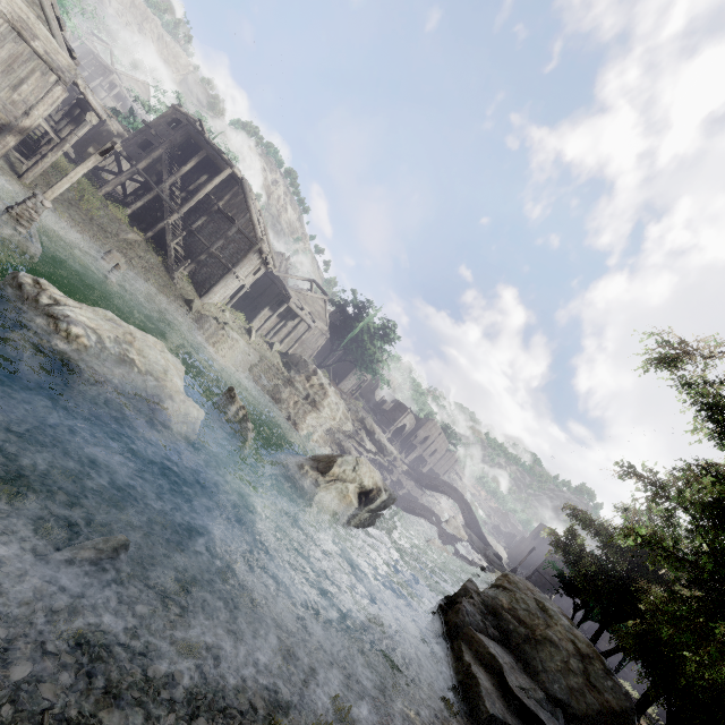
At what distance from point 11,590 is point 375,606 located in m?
11.2

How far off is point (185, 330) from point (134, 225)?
10934 mm

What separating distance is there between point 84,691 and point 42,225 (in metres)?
20.8

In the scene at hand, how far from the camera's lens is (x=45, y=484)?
22.3 feet

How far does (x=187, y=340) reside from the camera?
73.5ft

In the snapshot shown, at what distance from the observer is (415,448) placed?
7000cm

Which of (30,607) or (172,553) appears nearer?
(30,607)

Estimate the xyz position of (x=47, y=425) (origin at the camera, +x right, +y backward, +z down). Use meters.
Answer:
(-7.18, -8.25, 1.43)

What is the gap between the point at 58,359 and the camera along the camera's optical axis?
957cm

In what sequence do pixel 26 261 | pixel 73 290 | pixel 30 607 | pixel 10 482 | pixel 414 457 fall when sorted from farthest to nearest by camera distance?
pixel 414 457
pixel 73 290
pixel 26 261
pixel 10 482
pixel 30 607

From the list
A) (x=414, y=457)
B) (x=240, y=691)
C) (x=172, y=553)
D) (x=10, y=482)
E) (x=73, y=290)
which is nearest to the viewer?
(x=240, y=691)

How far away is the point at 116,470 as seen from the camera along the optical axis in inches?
347

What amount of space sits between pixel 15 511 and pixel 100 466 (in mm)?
2792

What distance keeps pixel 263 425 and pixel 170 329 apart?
26.1 ft

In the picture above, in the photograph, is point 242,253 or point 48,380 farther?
point 242,253

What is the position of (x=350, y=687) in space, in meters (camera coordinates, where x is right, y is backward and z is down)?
(-0.25, -7.64, 6.84)

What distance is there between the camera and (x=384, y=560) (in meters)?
19.3

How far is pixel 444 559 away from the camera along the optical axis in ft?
95.4

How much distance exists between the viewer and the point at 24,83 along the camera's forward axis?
1356 cm

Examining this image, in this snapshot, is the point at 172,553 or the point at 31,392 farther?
the point at 31,392

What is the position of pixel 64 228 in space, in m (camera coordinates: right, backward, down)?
(-15.67, -19.03, -7.05)

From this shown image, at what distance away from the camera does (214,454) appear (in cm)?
1406

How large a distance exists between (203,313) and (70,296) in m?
13.1
